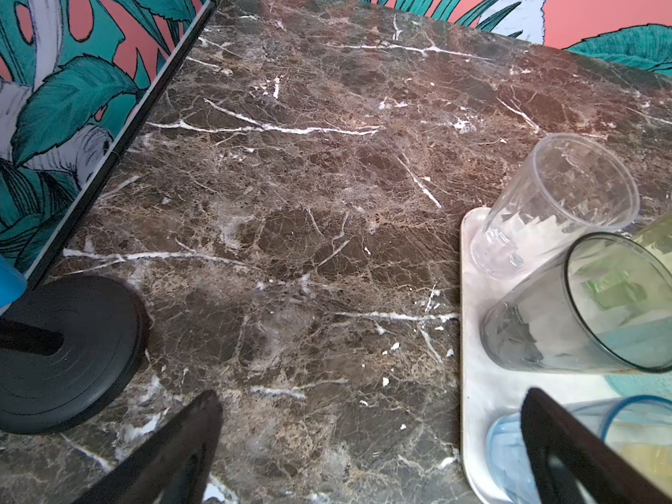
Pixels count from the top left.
Operator: In this wrist-cam shot, is the black round disc at [33, 393] on the left or the right side of the fingers?
Robot: left
Operator: Advance the TCP 200 mm along its approach direction: would it remain short of the black round disc at [33, 393]? (Y/N)
Robot: N
